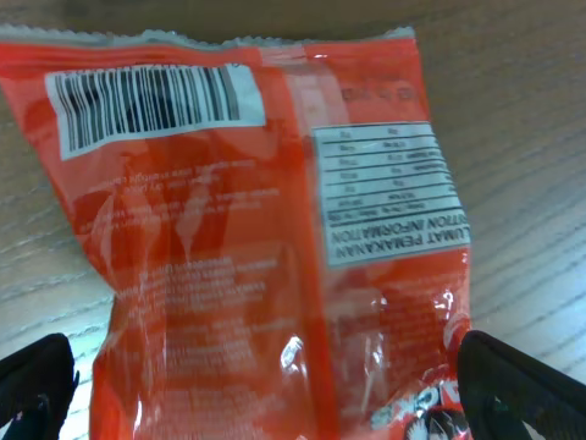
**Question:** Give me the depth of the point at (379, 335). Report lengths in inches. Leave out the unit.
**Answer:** 3.5

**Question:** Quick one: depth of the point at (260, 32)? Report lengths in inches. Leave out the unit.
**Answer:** 4.4

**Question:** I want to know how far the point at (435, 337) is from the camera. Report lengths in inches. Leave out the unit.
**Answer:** 3.7

